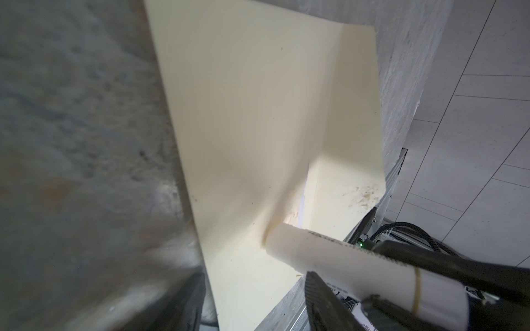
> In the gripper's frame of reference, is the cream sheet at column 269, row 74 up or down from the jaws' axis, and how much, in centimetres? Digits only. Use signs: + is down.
-8.9
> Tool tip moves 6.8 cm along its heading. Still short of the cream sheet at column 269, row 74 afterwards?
No
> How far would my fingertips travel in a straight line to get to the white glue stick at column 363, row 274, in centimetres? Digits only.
5.5
